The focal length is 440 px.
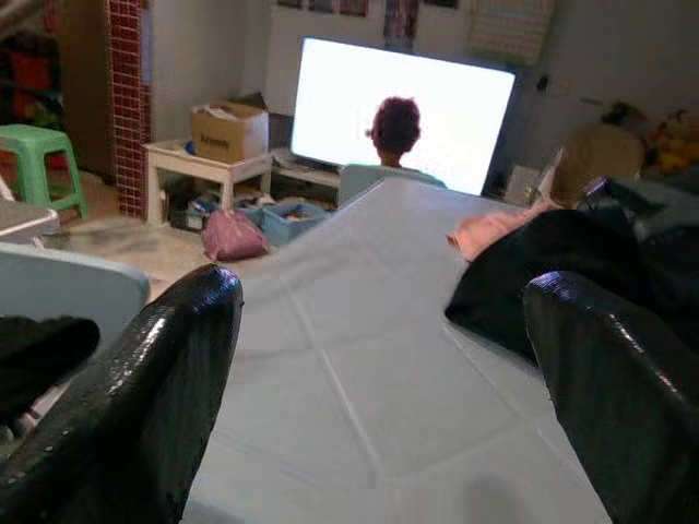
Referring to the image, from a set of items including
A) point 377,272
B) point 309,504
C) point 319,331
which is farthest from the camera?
point 377,272

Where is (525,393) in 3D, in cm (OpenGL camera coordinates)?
(11.0, -8.5, -27.5)

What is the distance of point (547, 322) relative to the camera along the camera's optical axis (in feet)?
0.31

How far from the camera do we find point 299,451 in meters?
0.20

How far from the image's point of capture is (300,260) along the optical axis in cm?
41.0

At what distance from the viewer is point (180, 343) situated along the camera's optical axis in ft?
0.22

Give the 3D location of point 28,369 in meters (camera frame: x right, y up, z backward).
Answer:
(-0.314, -0.111, -0.436)

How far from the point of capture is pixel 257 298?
0.33 m

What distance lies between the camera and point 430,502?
0.19 metres

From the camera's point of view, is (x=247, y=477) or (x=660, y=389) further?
(x=247, y=477)

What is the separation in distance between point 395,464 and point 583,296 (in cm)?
15.2

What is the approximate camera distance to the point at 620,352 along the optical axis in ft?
0.23

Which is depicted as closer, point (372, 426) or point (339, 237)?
point (372, 426)

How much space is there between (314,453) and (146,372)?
160 mm

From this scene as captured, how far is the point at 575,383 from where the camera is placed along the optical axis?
84 mm

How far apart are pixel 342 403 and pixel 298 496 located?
0.06 metres

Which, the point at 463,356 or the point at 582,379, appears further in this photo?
the point at 463,356

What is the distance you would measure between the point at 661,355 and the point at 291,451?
6.75 inches

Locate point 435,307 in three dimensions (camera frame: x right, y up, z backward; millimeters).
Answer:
(72, -42, -370)

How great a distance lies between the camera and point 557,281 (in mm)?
95

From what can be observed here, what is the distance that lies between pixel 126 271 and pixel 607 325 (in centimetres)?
57.4

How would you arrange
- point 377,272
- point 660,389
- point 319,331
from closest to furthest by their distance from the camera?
1. point 660,389
2. point 319,331
3. point 377,272

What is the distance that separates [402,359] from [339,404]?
0.07 m
